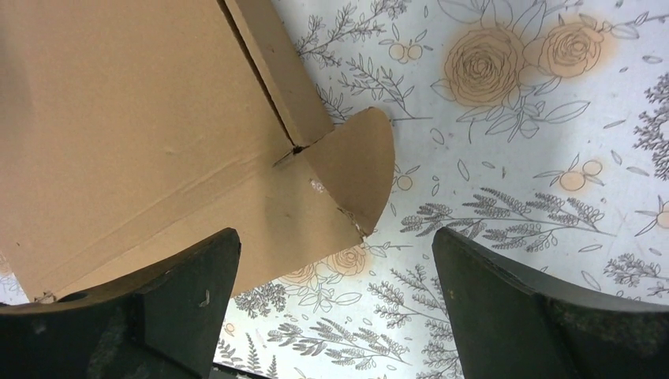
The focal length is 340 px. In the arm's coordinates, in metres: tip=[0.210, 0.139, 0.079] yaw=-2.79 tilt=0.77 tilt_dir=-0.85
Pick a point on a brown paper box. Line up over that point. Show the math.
Brown paper box: at (134, 118)
Where the gripper would land: (353, 221)
Error right in the picture ≈ -0.123 m
Error up in the picture ≈ 0.054 m
Picture right, in the arm's axes = (cos(yaw), sin(yaw)) = (cos(-2.79), sin(-2.79)) = (-0.939, -0.344)
Picture up, in the arm's axes = (-sin(yaw), cos(yaw)) = (0.344, -0.939)
Move = error right · picture right + error up · picture up = -0.123 · (-0.939, -0.344) + 0.054 · (0.344, -0.939) = (0.134, -0.008) m
Target = tip + move = (0.210, 0.139) + (0.134, -0.008) = (0.344, 0.131) m
Length of the move = √(0.134² + (-0.008)²) = 0.134 m
Already lined up (within 0.02 m)? 0.134 ≥ 0.02, so no
